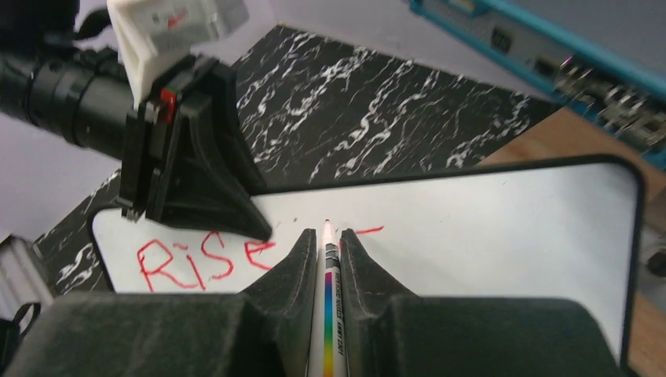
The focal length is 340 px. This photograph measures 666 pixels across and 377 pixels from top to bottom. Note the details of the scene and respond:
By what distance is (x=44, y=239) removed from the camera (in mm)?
632

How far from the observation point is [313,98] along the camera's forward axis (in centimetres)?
65.8

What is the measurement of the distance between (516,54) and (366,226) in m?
0.149

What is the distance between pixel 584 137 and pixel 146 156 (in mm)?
536

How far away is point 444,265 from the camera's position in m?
0.239

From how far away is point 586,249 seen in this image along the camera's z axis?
8.61 inches

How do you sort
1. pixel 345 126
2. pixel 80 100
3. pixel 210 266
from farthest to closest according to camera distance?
pixel 345 126
pixel 210 266
pixel 80 100

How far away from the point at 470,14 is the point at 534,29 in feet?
0.169

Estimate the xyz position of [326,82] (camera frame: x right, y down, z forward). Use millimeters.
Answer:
(-14, -218, 675)

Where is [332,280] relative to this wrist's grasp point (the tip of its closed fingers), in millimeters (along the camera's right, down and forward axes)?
(8, 11, -40)

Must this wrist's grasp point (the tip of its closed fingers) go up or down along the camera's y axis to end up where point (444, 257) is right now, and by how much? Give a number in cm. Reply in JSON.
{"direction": "down", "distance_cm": 2.8}

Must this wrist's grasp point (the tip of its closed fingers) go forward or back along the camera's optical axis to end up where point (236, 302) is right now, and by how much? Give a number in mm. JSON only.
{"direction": "back", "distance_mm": 116}

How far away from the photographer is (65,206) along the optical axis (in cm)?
68.9

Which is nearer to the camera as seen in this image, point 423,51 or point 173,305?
point 173,305

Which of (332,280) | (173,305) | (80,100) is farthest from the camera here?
(80,100)

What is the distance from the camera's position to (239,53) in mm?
819

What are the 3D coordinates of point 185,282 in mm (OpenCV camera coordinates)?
(-127, 77, 291)

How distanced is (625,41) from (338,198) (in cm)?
18.1

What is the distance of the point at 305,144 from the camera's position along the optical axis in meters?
0.599

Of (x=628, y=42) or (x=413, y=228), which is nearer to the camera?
(x=628, y=42)

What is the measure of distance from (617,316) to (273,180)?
467 mm

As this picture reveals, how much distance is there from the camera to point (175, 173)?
8.23 inches

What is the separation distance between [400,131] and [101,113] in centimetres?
44.9

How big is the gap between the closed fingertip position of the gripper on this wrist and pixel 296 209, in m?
0.108

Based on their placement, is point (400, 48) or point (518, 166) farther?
point (400, 48)

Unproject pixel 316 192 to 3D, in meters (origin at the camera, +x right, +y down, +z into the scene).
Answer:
(-0.013, 0.001, 0.250)

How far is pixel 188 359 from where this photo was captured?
0.098 ft
